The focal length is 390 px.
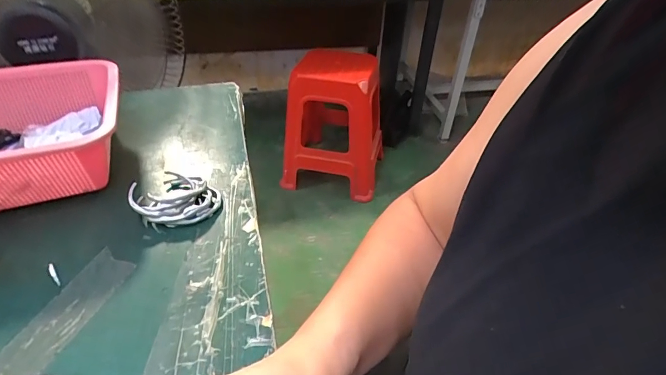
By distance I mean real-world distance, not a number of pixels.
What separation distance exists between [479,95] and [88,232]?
7.272 ft

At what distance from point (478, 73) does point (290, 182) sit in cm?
179.1

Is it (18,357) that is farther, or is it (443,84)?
(443,84)

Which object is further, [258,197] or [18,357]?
[258,197]

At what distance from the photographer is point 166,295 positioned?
0.328 meters

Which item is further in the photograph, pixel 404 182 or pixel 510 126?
pixel 404 182

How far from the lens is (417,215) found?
340mm

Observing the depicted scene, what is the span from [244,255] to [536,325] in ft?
0.863

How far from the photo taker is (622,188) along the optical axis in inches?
6.31

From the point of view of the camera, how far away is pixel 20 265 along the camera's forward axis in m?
0.350

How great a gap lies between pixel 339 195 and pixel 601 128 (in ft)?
4.386

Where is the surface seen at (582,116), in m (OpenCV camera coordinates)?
(0.119, -0.034, 0.184)

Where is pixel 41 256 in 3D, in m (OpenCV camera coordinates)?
(-0.269, 0.063, 0.357)

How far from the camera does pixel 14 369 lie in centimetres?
27.7

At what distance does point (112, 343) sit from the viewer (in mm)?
292

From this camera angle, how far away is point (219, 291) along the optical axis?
331 millimetres

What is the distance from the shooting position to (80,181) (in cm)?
40.1

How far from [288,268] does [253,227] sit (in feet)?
2.976

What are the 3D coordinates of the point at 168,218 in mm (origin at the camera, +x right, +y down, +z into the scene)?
(-161, 31, 379)

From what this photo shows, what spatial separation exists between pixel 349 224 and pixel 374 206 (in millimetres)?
175

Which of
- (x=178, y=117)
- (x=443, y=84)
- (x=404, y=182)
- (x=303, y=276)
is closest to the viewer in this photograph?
(x=178, y=117)

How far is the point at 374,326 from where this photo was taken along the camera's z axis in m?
0.262

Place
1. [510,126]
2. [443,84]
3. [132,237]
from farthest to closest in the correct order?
[443,84]
[132,237]
[510,126]
